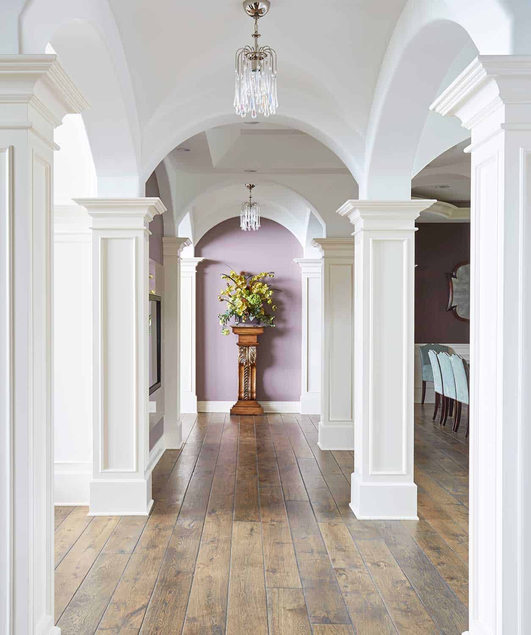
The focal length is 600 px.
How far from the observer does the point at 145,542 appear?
12.1 ft

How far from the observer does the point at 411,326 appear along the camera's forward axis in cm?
418

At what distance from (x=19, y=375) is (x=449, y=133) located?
12.7ft

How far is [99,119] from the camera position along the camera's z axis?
12.2 feet

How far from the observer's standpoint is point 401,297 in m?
4.20

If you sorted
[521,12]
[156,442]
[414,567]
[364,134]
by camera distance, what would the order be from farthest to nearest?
[156,442] > [364,134] > [414,567] > [521,12]

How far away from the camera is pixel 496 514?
1968 mm

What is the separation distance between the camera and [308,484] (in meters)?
5.06

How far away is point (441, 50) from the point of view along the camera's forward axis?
3115 mm

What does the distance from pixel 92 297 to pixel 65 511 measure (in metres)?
1.56

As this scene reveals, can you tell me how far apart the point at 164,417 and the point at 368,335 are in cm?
310

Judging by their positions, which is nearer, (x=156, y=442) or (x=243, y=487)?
(x=243, y=487)

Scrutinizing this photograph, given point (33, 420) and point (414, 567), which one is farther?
point (414, 567)

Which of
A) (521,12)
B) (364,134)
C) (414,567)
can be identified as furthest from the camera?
(364,134)

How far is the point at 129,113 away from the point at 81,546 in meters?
2.67

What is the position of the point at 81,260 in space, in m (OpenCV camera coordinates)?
(-1.37, -0.42, 4.49)

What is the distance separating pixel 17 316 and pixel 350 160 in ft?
9.75

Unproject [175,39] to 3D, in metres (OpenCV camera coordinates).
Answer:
(-0.54, -1.65, 3.60)

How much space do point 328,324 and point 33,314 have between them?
185 inches

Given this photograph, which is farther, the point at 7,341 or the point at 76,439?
the point at 76,439

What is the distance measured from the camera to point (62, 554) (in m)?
3.52

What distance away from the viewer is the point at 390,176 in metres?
4.19

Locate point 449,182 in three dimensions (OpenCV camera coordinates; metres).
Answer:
(2.34, -1.72, 7.70)
